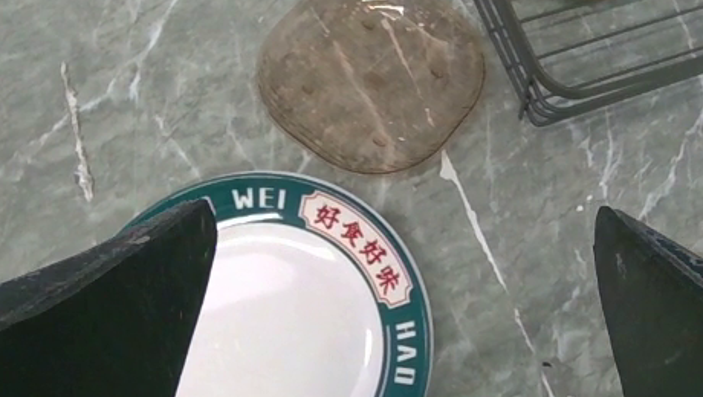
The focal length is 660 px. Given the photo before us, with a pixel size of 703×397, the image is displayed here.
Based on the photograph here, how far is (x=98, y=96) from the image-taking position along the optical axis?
0.465 m

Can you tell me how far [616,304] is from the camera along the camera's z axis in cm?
12.6

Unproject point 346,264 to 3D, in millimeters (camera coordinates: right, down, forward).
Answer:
(-2, 39, 402)

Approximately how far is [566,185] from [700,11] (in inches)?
7.23

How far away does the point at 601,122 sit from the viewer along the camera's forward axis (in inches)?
17.42

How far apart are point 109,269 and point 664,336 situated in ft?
0.286

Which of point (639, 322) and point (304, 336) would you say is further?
point (304, 336)

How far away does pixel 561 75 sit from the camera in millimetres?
454

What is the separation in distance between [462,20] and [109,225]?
27.4 centimetres

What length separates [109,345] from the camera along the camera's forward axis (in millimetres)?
108

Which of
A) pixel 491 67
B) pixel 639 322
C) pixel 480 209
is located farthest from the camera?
pixel 491 67

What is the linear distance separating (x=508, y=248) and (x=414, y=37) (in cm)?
16.4

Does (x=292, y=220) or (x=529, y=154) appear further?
(x=529, y=154)

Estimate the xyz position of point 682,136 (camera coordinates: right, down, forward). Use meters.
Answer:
(0.232, -0.043, 0.437)

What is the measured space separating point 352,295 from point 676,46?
0.299 m

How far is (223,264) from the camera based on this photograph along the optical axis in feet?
1.333

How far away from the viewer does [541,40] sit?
0.463m

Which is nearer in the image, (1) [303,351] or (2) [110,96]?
(1) [303,351]

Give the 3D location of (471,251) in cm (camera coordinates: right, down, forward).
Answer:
(7.8, 3.3, 42.1)

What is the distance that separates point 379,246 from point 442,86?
132 mm

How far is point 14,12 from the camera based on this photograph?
48.8cm

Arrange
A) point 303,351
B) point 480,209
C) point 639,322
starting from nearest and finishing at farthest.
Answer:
point 639,322 → point 303,351 → point 480,209

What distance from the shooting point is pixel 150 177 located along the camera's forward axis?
1.465ft
